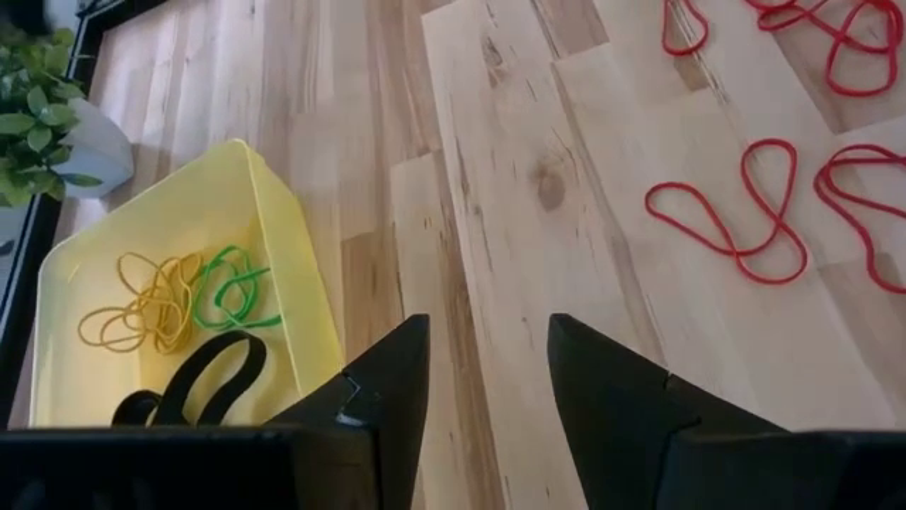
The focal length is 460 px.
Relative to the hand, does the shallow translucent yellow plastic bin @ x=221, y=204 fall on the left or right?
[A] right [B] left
[B] left
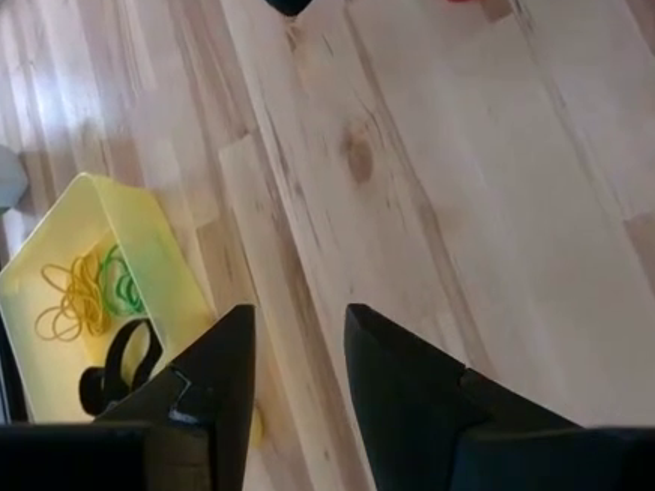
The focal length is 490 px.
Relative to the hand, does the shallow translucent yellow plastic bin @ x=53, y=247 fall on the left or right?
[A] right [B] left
[B] left
